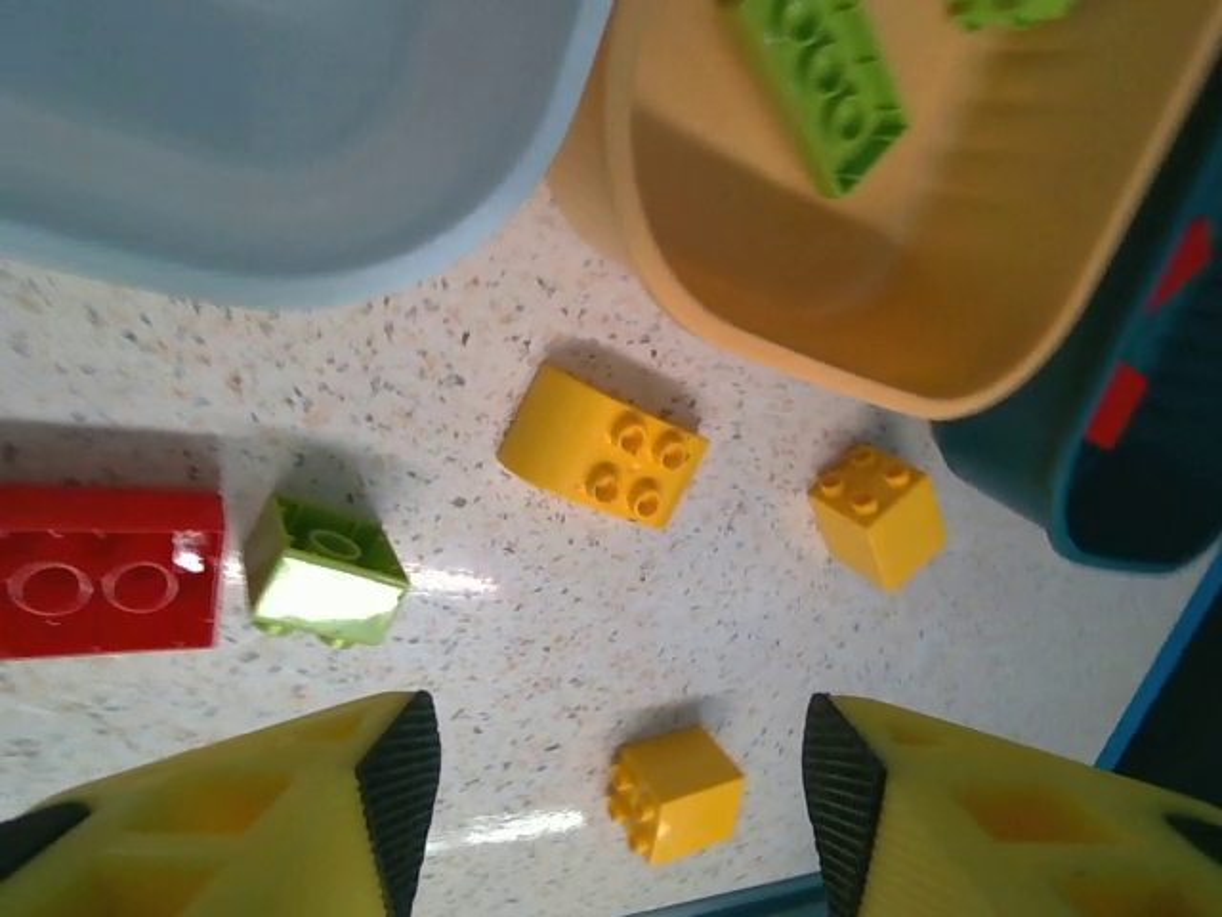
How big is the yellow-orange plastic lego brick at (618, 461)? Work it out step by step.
True size: about 5.6 cm
Endpoints: (518, 413), (681, 492)
Apparent size = sqrt((681 - 518)^2 + (492 - 413)^2) = 181 px
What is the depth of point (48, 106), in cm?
13.8
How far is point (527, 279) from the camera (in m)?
0.200
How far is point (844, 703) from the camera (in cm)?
8.3
